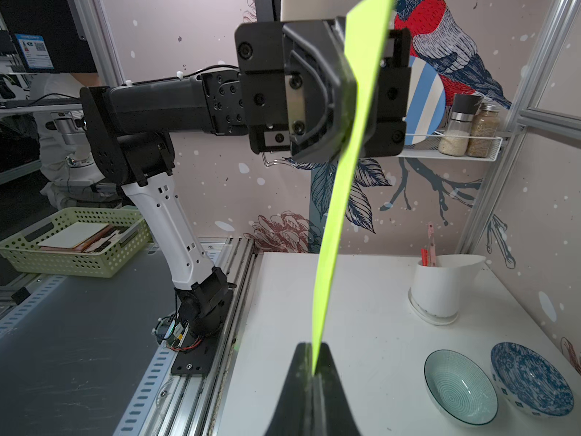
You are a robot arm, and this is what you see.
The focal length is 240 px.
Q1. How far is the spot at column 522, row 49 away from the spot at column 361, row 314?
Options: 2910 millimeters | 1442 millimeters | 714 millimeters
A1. 714 millimeters

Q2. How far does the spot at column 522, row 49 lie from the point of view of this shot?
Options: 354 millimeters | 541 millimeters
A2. 541 millimeters

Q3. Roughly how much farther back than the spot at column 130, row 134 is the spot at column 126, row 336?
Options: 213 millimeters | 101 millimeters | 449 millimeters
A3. 213 millimeters

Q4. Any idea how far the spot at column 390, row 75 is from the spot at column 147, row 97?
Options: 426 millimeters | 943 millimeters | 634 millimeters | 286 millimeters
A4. 286 millimeters

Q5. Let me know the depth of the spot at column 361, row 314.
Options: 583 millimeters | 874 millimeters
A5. 583 millimeters

